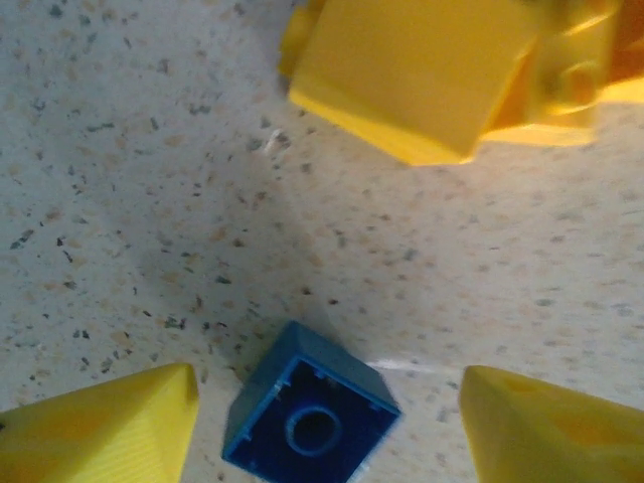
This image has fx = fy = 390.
The range from the camera to the yellow lego at (423, 70) is 7.2 centimetres.
Judging by eye, the upturned blue lego at (310, 423) is 10.3 centimetres from the camera.
Measured from the camera, the point at (361, 374) is 10.4 centimetres away.
The point at (491, 56) sits 7.3 centimetres from the camera.
The range from the camera to the point at (395, 245) is 11.1 centimetres.
The point at (388, 317) appears at a camera distance of 11.5 centimetres.
Weighing the point at (418, 333) against the point at (407, 98) for camera distance, the nearer is the point at (407, 98).
Straight-line distance, the upturned blue lego at (310, 423) to the yellow lego at (423, 70): 8.8 centimetres.
